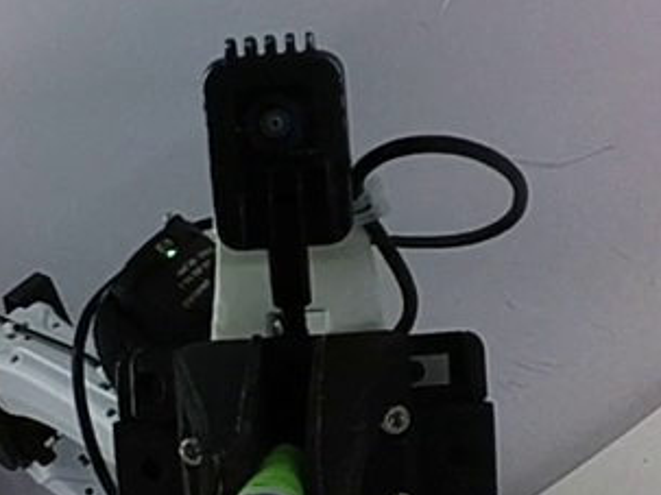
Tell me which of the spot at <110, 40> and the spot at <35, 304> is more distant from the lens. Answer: The spot at <110, 40>.
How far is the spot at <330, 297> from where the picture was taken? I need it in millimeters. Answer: Roughly 207 millimeters.
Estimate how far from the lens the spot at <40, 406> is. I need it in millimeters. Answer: Roughly 406 millimeters.
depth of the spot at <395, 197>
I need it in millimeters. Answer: Roughly 673 millimeters.
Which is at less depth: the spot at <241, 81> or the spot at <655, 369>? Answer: The spot at <241, 81>.
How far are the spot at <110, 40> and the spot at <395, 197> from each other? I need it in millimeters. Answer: Roughly 290 millimeters.
